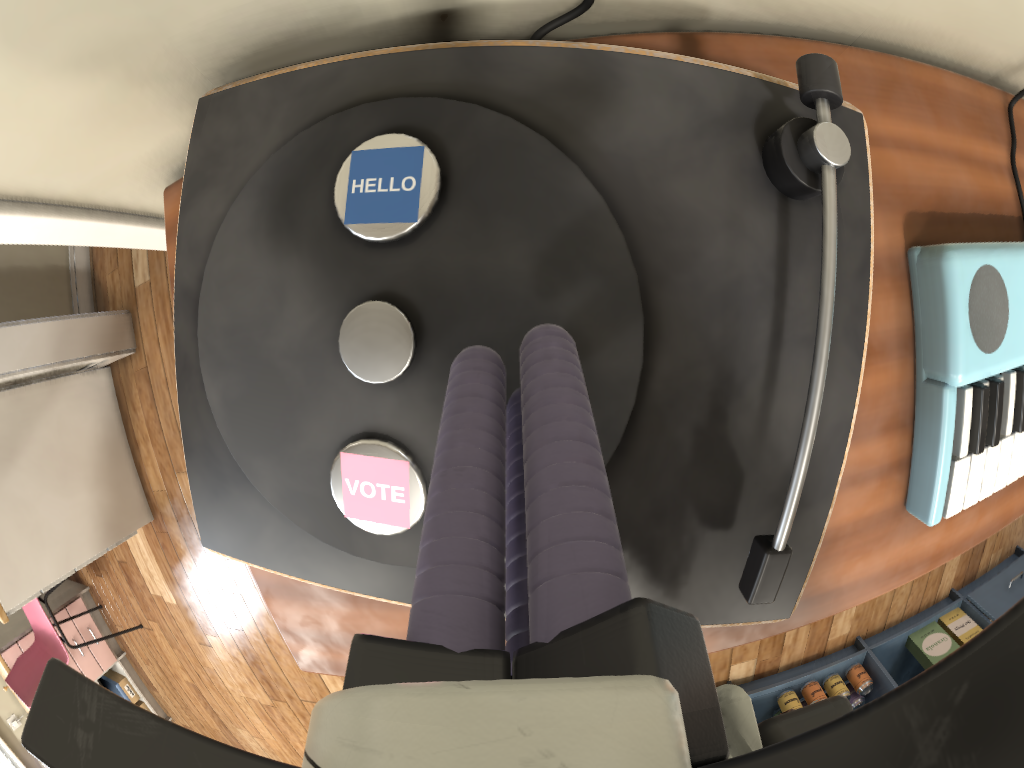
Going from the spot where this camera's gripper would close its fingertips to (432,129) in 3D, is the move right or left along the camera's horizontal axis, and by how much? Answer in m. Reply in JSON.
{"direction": "left", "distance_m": 0.033}

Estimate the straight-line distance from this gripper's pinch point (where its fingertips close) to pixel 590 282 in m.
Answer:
0.041

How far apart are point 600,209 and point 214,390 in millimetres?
187

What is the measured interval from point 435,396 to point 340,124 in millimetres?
120

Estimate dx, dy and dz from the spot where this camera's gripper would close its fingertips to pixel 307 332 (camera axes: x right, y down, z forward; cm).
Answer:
(-8.6, -1.5, 2.5)

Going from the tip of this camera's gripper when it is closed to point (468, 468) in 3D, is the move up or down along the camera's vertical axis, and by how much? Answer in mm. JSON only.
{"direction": "down", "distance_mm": 24}

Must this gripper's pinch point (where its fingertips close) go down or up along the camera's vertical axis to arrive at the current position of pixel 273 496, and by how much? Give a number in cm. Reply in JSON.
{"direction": "down", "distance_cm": 5.9}

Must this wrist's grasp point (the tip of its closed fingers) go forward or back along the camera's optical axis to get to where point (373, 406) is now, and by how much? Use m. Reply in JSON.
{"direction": "forward", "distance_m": 0.027}

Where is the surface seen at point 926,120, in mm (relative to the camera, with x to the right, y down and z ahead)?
(317, -202, 183)

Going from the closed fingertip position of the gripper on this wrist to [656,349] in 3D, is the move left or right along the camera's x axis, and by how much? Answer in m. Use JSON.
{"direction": "right", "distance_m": 0.054}

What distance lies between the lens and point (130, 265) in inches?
40.83

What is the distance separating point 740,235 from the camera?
5.99 inches

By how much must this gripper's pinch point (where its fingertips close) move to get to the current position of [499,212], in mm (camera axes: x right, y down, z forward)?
(-7, -56, 10)

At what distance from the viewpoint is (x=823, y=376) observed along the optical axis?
0.130 metres

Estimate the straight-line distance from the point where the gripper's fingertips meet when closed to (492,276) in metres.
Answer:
0.037

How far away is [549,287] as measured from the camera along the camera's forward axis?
15.4 centimetres

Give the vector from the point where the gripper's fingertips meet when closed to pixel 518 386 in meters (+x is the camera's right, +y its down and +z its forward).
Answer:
(0.000, 0.007, 0.020)

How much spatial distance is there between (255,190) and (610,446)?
0.606 feet

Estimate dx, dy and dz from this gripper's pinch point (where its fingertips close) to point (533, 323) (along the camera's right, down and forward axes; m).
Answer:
(0.005, -0.015, 0.016)

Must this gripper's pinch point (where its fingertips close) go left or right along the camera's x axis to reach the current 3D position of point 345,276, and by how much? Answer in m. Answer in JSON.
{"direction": "left", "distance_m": 0.067}
